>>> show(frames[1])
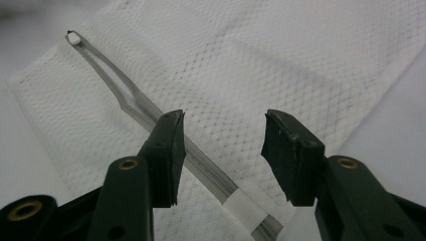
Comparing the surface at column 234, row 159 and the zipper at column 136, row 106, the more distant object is the zipper at column 136, row 106.
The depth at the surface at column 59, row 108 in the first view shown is 0.205 m.
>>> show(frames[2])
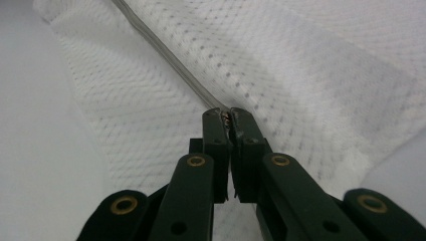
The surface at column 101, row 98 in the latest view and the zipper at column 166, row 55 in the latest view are 0.058 m apart.
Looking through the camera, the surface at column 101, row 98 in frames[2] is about 0.158 m away.
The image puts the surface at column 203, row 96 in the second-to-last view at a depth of 0.184 m.
